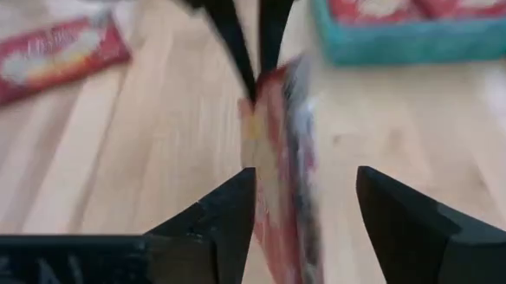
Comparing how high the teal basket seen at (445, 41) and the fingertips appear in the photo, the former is higher.
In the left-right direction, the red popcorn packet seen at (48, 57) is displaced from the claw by 28.7 cm left.
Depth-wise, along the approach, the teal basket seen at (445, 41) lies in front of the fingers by 23.8 cm.
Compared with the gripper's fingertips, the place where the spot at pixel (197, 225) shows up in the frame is lower.
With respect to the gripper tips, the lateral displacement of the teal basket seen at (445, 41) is 18.0 cm right.
